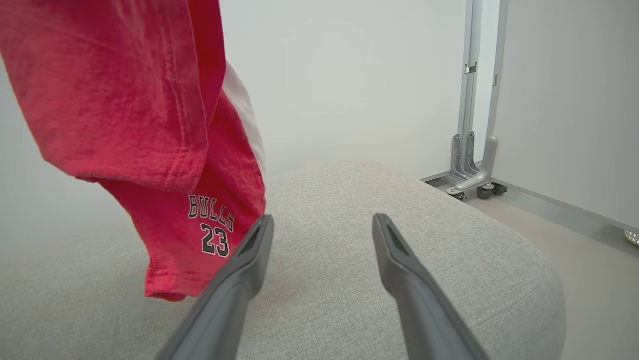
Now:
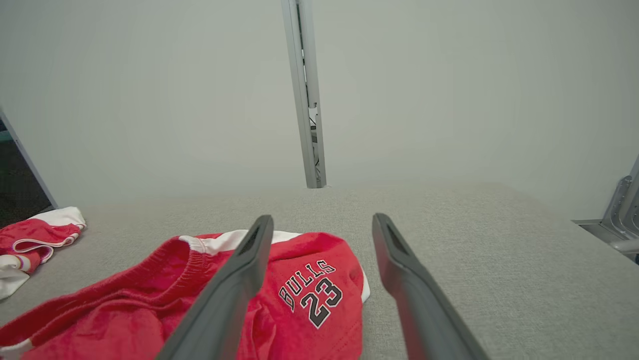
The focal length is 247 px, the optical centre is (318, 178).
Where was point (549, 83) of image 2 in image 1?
[383, 77]
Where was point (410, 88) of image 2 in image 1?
[281, 95]
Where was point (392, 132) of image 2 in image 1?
[276, 134]
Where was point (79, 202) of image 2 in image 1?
out of view
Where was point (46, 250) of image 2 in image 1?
out of view
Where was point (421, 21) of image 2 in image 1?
[275, 39]
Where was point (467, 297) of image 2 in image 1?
[312, 231]
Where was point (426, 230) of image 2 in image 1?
[293, 199]
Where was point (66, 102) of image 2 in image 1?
out of view
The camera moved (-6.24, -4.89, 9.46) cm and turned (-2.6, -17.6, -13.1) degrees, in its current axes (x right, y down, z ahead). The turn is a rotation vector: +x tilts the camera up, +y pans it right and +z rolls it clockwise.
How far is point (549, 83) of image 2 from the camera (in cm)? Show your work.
Same point in image 1: (383, 77)
Lens distortion: too large to triangulate
Depth by eye ≈ 63.0 cm
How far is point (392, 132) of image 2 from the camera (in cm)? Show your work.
Same point in image 1: (276, 134)
Lens distortion: small
With the camera's turn undone = (276, 134) rotated by (2.6, 17.6, 13.1) degrees = (364, 123)
Shift in x = 364 - 392 = -28 px
Pixels from centre = 364 - 318 = 46 px
Depth = (focal length · move right - pixels from centre · move ahead) / shift = (247 · (-6.24) - 46 · 9.46) / (-28) = (-1541.28 - 435.16) / (-28) = -1976.44 / (-28) = 70.6 cm
